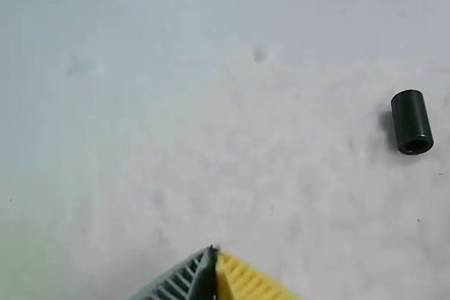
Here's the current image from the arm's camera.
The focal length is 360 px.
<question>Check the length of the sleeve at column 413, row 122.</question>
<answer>About 38mm.</answer>
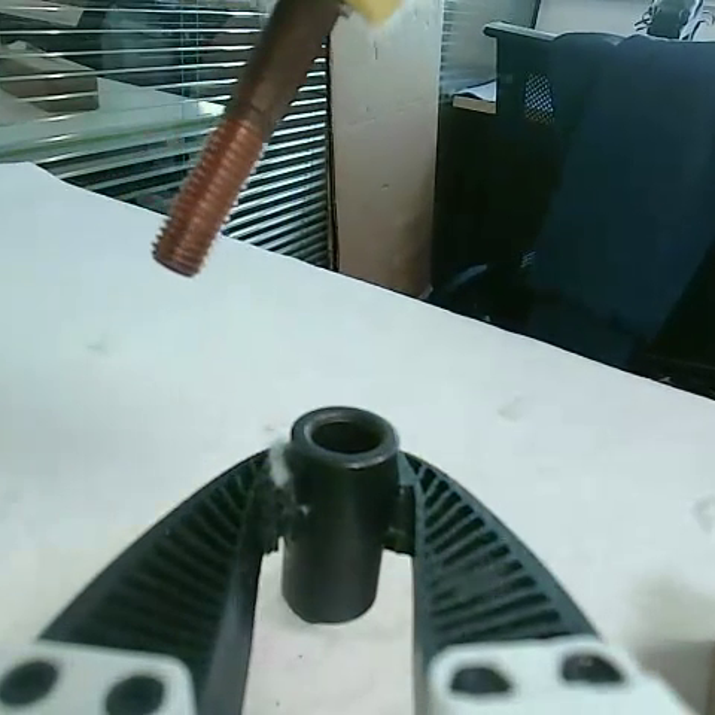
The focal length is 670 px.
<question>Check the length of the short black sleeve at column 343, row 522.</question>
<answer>About 42mm.</answer>
